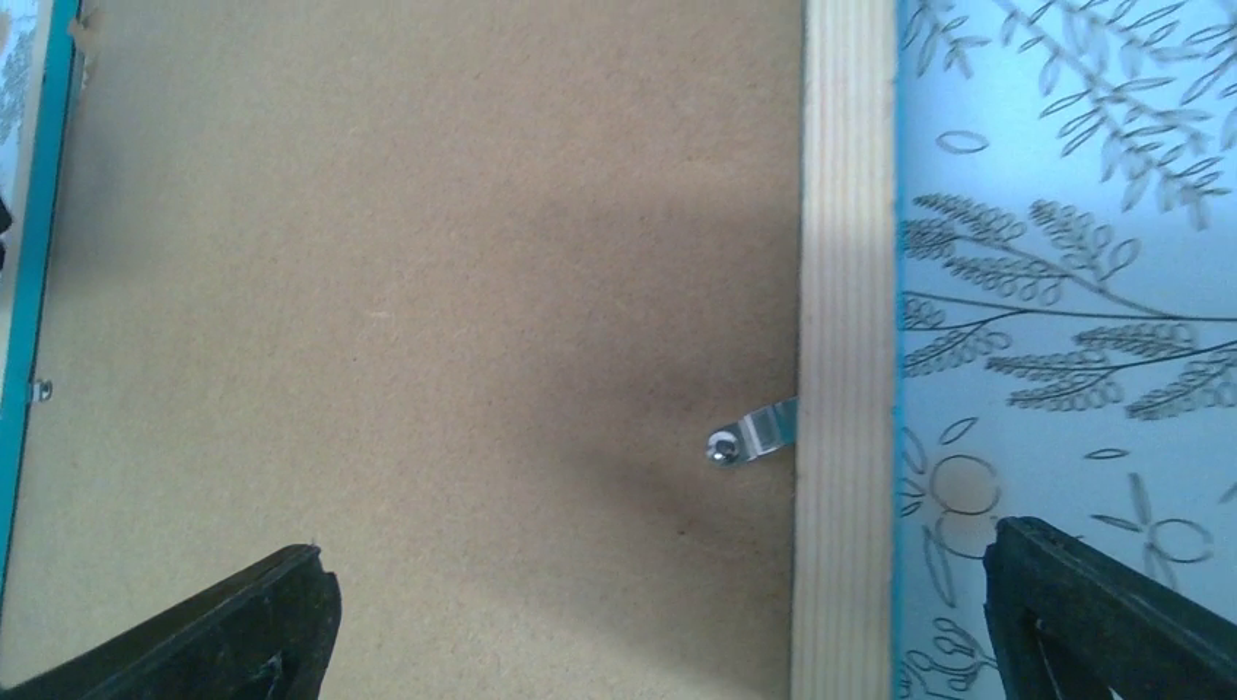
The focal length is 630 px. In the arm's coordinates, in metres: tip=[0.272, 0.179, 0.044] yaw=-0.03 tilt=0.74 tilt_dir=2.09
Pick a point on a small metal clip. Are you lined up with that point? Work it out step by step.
Small metal clip: pixel (757, 433)
Spot straight below the gripper: (701, 553)
Offset right in the picture: about 0.012 m
Offset up in the picture: about 0.022 m
Picture right, in the arm's axes = (cos(yaw), sin(yaw)) = (cos(-0.03), sin(-0.03)) = (1.000, -0.030)
Picture up, in the arm's axes = (-sin(yaw), cos(yaw)) = (0.030, 1.000)
Move = offset right * picture right + offset up * picture up = 0.012 * (1.000, -0.030) + 0.022 * (0.030, 1.000) = (0.013, 0.022) m
Goal = tip + move = (0.272, 0.179) + (0.013, 0.022) = (0.285, 0.201) m
Length of the move = sqrt(0.013^2 + 0.022^2) = 0.026 m
Lined up (within 0.02 m)? 0.026 >= 0.02, so no
